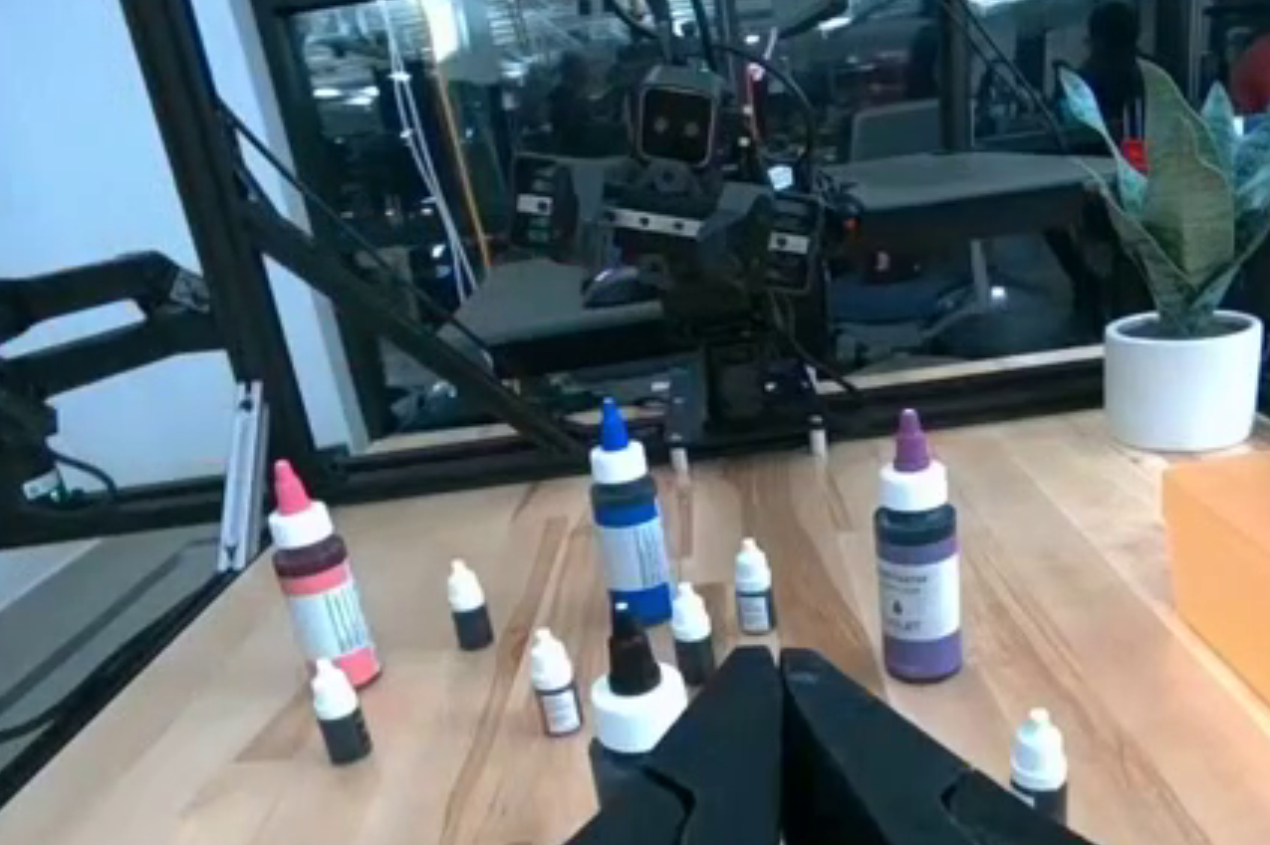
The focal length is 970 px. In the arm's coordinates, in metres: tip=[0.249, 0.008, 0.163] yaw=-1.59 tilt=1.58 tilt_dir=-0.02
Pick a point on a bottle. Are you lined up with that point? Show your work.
Bottle: pixel (918, 547)
Going straight down, the gripper lands: below the picture
Error right in the picture ~ 0.070 m
Error up in the picture ~ 0.280 m
Picture right, in the arm's axes = (cos(yaw), sin(yaw)) = (cos(-1.59), sin(-1.59)) = (-0.019, -1.000)
Picture up, in the arm's axes = (-sin(yaw), cos(yaw)) = (1.000, -0.019)
Move = error right * picture right + error up * picture up = 0.070 * (-0.019, -1.000) + 0.280 * (1.000, -0.019) = (0.279, -0.075) m
Target = tip + move = (0.249, 0.008) + (0.279, -0.075) = (0.528, -0.067) m
Length of the move = sqrt(0.279**2 + (-0.075)**2) = 0.289 m
Lined up (within 0.02 m)? 0.289 >= 0.02, so no
